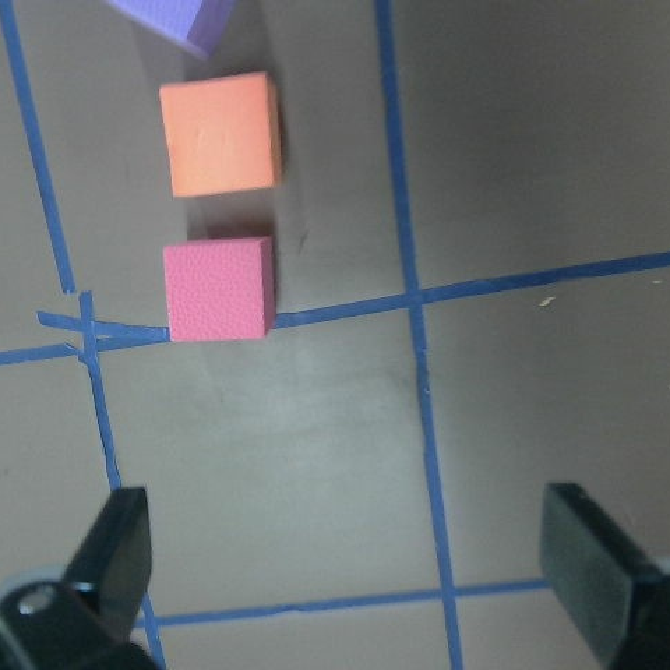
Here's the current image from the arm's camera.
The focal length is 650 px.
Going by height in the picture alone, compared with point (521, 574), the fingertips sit higher.
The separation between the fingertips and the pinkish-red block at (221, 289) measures 25 cm.
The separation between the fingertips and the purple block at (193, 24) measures 29 cm.
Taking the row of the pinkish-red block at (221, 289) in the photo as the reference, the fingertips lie below it.
